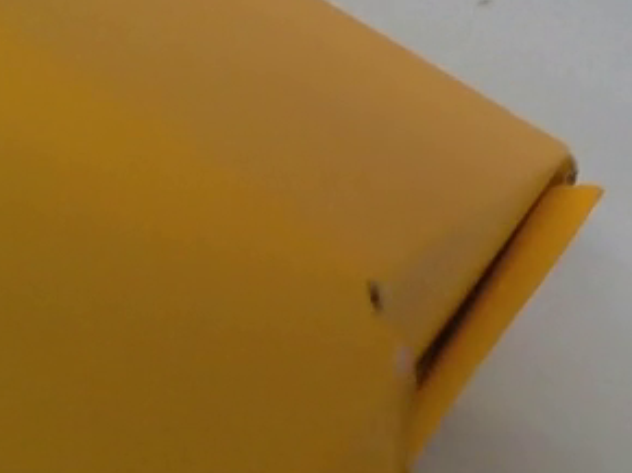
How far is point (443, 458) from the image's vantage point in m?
0.154

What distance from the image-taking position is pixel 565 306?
0.591 feet

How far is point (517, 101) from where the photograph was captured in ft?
0.710

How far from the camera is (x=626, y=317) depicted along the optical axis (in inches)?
7.13

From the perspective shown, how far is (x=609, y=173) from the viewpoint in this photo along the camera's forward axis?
0.678 feet

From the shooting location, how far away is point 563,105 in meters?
0.219

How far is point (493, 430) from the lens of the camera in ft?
0.523
